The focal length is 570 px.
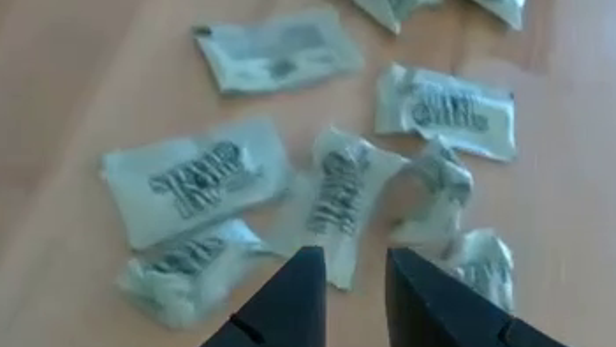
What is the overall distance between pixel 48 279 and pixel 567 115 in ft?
0.704

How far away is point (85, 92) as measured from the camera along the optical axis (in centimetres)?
20.1

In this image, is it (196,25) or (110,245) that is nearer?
(110,245)

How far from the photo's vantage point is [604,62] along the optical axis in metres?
0.274

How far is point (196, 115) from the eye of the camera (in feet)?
0.677

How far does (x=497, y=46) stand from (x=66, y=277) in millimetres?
203

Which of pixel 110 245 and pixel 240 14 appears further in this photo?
pixel 240 14

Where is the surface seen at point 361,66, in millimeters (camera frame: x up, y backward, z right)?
(44, -235, 22)

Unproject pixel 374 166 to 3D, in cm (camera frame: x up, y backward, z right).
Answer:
(0.3, -20.7, 2.4)

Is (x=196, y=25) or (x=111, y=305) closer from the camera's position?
(x=111, y=305)

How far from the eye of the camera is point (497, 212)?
0.711 feet

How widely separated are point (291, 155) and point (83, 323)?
0.087 m

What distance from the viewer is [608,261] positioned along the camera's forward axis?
217 mm

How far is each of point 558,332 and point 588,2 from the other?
0.183 m

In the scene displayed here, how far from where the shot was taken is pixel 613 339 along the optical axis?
201 millimetres

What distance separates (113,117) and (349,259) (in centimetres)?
9.4

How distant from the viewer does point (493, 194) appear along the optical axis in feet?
0.722

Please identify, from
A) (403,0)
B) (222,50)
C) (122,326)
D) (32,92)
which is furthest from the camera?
(403,0)

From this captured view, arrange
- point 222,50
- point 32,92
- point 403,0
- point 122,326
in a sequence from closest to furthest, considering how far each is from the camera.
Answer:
1. point 122,326
2. point 32,92
3. point 222,50
4. point 403,0

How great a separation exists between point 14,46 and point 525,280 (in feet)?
0.657

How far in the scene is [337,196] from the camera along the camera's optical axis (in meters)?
0.199

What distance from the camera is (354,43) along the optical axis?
24.2 centimetres

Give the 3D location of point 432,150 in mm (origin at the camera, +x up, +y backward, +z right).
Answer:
(8, -211, 46)
